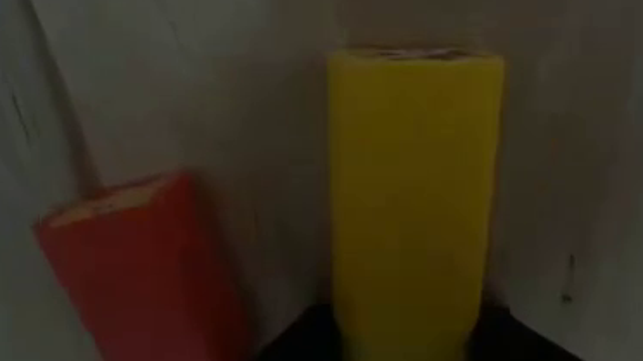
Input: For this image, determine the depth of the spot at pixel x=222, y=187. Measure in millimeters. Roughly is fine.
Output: The camera is 101mm from the spot at pixel x=222, y=187.
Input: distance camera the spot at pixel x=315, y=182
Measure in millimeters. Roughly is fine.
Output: It's 100mm away.
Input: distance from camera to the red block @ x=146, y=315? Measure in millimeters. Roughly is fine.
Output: It's 89mm away.
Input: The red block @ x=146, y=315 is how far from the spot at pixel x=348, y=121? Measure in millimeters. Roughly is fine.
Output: I get 45mm.
